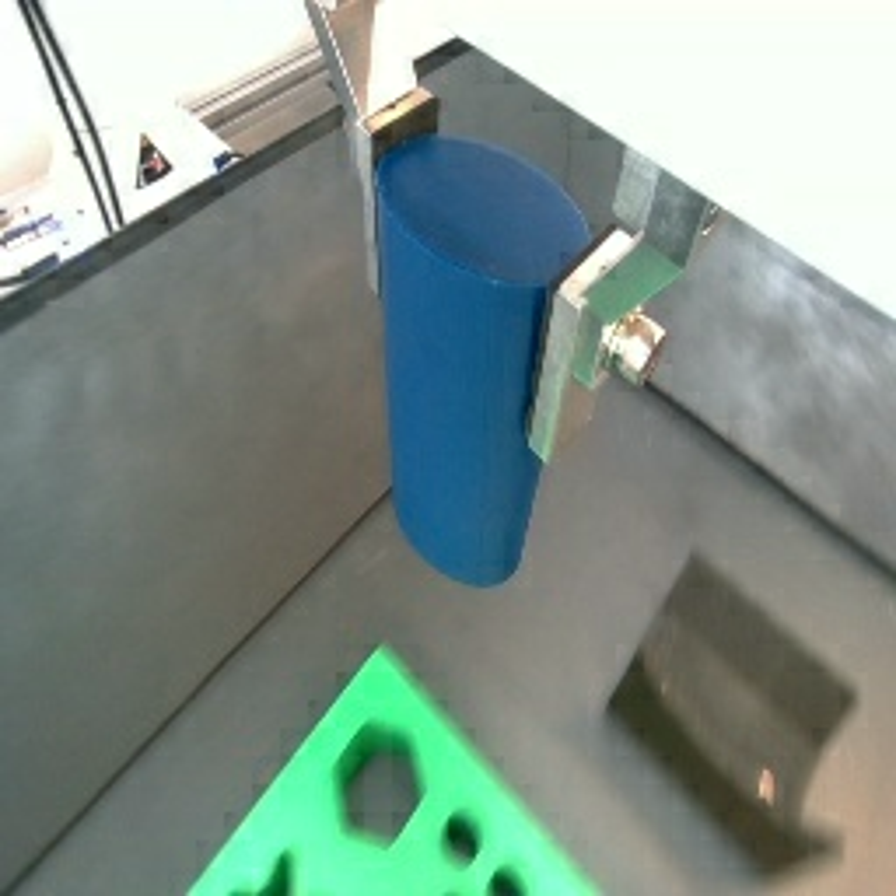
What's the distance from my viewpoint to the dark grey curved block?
Roughly 38.3 centimeters.
